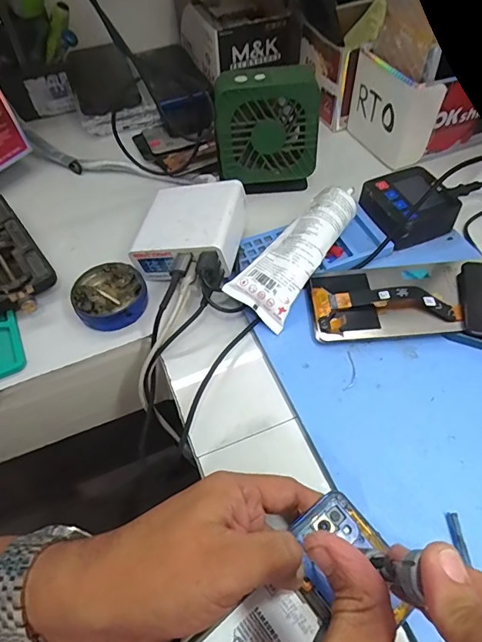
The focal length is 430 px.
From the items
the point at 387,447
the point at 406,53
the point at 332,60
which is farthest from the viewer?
the point at 332,60

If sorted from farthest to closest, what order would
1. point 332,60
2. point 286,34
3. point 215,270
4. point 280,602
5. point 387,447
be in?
1. point 286,34
2. point 332,60
3. point 215,270
4. point 387,447
5. point 280,602

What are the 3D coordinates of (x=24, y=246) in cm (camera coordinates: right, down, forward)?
(-19.7, -6.8, 39.4)

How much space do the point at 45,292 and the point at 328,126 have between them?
384mm

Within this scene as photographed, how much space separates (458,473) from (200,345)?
0.206 m

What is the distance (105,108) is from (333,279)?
356 mm

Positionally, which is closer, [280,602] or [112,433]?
[280,602]

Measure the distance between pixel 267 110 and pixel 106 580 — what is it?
1.253ft

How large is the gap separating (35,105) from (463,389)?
582mm

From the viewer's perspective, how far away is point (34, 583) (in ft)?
0.685

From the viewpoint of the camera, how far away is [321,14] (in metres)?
0.460

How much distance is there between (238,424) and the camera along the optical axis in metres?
0.316

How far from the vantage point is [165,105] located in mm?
559

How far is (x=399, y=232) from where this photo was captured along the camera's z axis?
38.1cm

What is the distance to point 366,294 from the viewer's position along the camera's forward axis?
35.7 centimetres

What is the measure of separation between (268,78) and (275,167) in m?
0.081

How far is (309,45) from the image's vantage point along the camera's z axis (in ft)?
1.699

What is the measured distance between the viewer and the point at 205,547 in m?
0.205

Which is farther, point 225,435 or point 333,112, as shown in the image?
point 333,112

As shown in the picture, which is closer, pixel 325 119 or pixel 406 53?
pixel 406 53

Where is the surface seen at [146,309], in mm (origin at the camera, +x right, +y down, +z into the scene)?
(-83, -10, 379)

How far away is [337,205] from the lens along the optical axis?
1.228ft

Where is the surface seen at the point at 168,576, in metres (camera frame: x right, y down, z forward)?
(-0.033, 0.116, 0.198)
